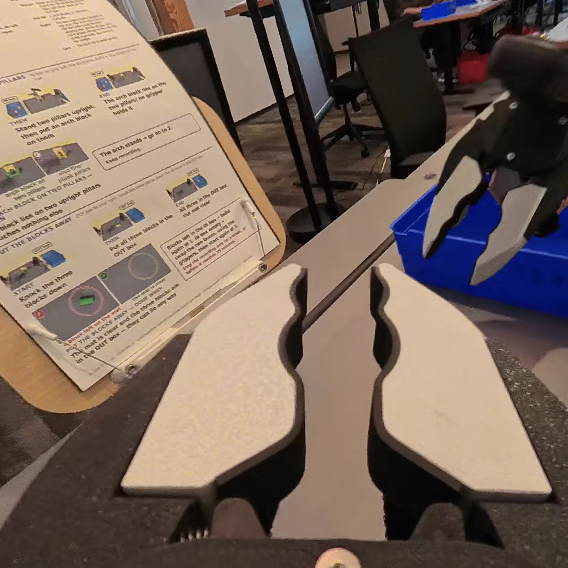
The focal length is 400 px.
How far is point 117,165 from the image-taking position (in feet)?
1.50

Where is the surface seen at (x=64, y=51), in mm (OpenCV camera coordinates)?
(-219, -240, 460)

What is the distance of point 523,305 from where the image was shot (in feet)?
1.65

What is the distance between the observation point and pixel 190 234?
49.0 cm

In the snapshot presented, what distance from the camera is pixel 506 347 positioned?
1.534 feet

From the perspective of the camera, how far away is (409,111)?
1.48 metres

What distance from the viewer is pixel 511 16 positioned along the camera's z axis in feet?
14.67

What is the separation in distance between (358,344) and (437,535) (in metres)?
0.51

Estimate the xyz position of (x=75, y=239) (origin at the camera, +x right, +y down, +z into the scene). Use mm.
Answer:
(-196, -43, 427)

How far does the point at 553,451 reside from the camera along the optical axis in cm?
6.2

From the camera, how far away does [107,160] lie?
1.484 feet

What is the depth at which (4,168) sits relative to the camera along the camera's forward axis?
40.5 cm

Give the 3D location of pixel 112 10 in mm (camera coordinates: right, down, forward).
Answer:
(-188, -313, 504)
